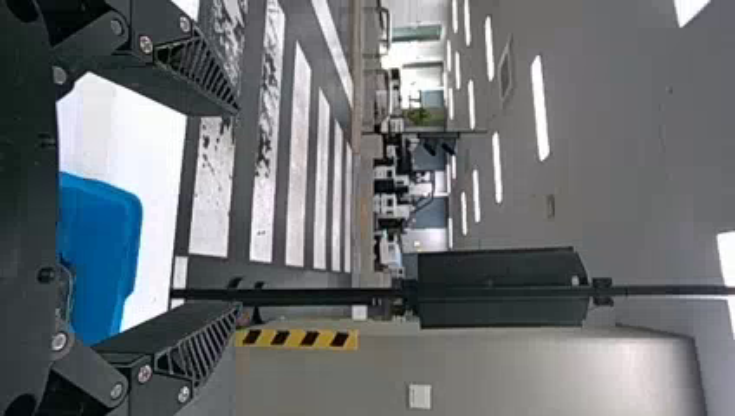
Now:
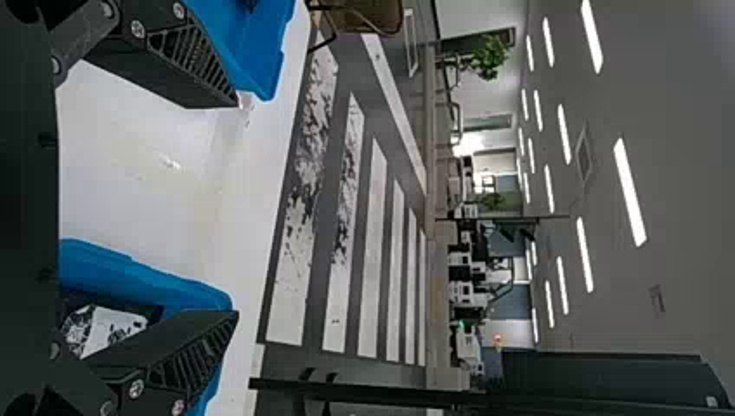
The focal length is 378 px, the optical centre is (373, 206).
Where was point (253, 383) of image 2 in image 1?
[179, 294]
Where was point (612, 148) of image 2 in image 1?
[530, 65]
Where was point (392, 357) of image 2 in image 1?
[319, 266]
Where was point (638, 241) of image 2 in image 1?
[542, 156]
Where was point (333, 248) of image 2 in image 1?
[256, 160]
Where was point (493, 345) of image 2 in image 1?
[412, 252]
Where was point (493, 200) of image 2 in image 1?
[418, 115]
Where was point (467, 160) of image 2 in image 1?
[394, 72]
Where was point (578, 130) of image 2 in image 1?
[502, 46]
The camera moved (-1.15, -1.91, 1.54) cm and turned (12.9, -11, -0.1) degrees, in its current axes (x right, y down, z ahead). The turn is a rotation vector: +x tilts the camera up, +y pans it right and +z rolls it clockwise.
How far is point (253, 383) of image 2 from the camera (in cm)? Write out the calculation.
Same point in image 1: (179, 294)
Lens distortion: small
With the camera's turn undone = (179, 294) rotated by (-12.9, 11, 0.1) degrees = (252, 379)
Disparity in y = 379 − 383 = -4 px, too small to triangulate
Depth by eye ≈ 166.9 cm
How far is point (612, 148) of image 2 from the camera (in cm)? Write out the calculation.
Same point in image 1: (530, 65)
Lens distortion: small
With the camera's turn undone = (530, 65) rotated by (-12.9, 11, 0.1) degrees = (611, 147)
Disparity in x = 611 − 612 = -1 px, too small to triangulate
Depth by eye ≈ 477.0 cm
